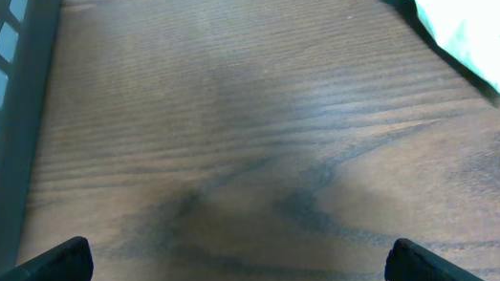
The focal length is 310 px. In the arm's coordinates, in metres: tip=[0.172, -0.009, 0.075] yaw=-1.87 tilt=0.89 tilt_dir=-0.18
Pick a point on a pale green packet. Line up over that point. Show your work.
Pale green packet: at (477, 7)
Going straight down, the gripper lands at: (256, 269)
Offset right in the image ≈ 0.134 m
Offset up in the image ≈ 0.142 m
Image right, in the arm's axes = (cos(yaw), sin(yaw)) = (cos(-1.87), sin(-1.87)) = (-0.295, -0.956)
Image up, in the arm's axes = (-sin(yaw), cos(yaw)) = (0.956, -0.295)
Move = offset right × image right + offset up × image up = 0.134 × (-0.295, -0.956) + 0.142 × (0.956, -0.295) = (0.096, -0.170) m
New position = tip + move = (0.172, -0.009) + (0.096, -0.170) = (0.268, -0.179) m
Length of the move = √(0.096² + (-0.170)²) = 0.195 m
Lined up to begin with (within 0.02 m)? 0.195 ≥ 0.02, so no
